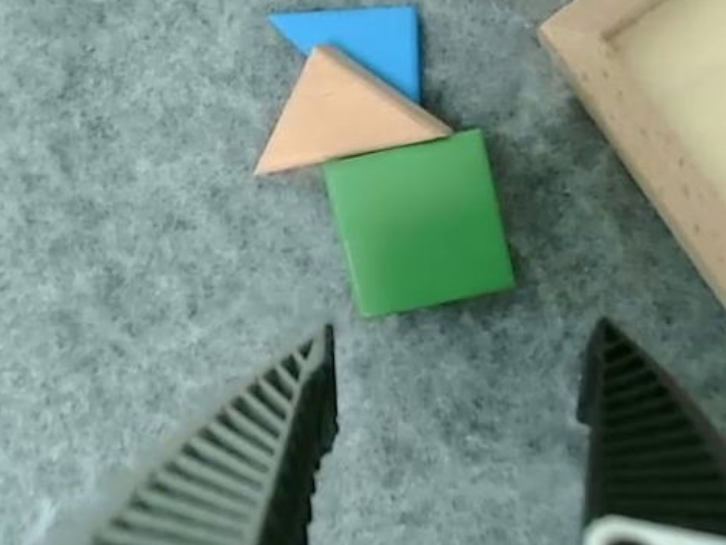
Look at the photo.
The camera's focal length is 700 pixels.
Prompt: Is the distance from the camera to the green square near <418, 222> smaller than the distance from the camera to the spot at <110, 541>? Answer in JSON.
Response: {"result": false}

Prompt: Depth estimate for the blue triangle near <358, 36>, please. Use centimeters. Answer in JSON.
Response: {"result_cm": 14.2}

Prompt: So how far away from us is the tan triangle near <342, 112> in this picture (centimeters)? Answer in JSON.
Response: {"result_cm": 13.5}

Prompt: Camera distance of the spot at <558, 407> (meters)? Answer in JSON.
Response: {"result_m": 0.143}

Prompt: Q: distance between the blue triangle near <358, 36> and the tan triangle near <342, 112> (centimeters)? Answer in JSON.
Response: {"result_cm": 1.9}

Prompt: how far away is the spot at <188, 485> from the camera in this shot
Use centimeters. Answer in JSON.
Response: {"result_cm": 8.7}

